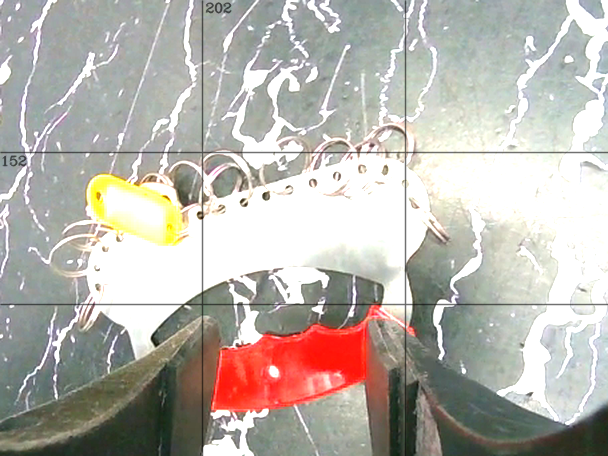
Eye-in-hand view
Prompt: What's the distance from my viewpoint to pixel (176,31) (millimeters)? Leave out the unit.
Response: 229

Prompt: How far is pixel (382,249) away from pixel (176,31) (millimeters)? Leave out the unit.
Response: 127

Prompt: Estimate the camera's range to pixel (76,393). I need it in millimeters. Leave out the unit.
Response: 88

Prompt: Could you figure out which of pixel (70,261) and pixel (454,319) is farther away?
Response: pixel (70,261)

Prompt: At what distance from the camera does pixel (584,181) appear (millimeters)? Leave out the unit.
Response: 186

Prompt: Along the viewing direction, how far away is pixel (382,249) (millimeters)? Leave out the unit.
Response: 205

